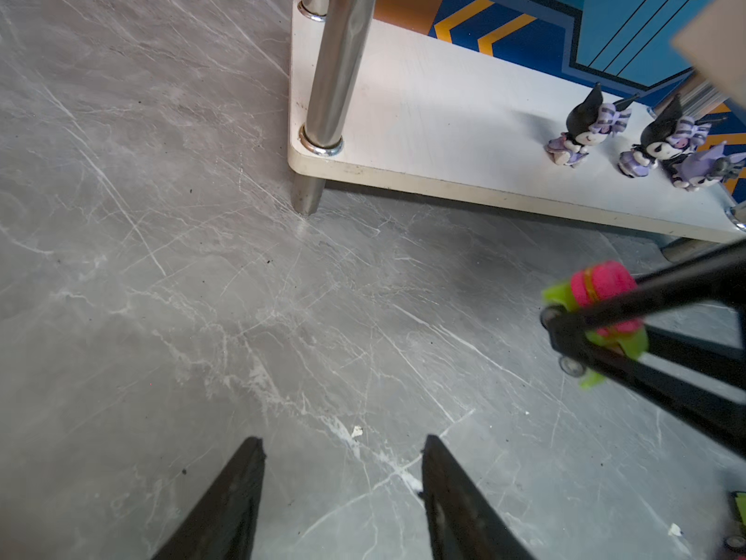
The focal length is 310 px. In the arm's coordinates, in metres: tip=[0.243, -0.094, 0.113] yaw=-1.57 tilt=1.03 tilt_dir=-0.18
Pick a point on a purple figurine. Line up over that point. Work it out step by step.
Purple figurine: pixel (595, 121)
Going straight down, the gripper lands at: (292, 462)
Error right in the picture ≈ 0.208 m
Error up in the picture ≈ 0.221 m
Picture right, in the arm's axes = (cos(yaw), sin(yaw)) = (cos(-1.57), sin(-1.57)) = (0.001, -1.000)
Picture up, in the arm's axes = (-sin(yaw), cos(yaw)) = (1.000, 0.001)
Move = error right · picture right + error up · picture up = 0.208 · (0.001, -1.000) + 0.221 · (1.000, 0.001) = (0.221, -0.208) m
New position = tip + move = (0.243, -0.094) + (0.221, -0.208) = (0.464, -0.302) m
Distance to move = √(0.221² + (-0.208)²) = 0.303 m
Lined up to begin with (within 0.02 m)? 0.303 ≥ 0.02, so no
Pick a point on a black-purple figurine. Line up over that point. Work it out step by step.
Black-purple figurine: pixel (673, 136)
Going straight down, the gripper lands at: (292, 462)
Error right in the picture ≈ 0.292 m
Error up in the picture ≈ 0.227 m
Picture right, in the arm's axes = (cos(yaw), sin(yaw)) = (cos(-1.57), sin(-1.57)) = (0.001, -1.000)
Picture up, in the arm's axes = (-sin(yaw), cos(yaw)) = (1.000, 0.001)
Move = error right · picture right + error up · picture up = 0.292 · (0.001, -1.000) + 0.227 · (1.000, 0.001) = (0.227, -0.292) m
New position = tip + move = (0.243, -0.094) + (0.227, -0.292) = (0.470, -0.386) m
Distance to move = √(0.227² + (-0.292)²) = 0.370 m
Lined up to begin with (within 0.02 m)? 0.370 ≥ 0.02, so no
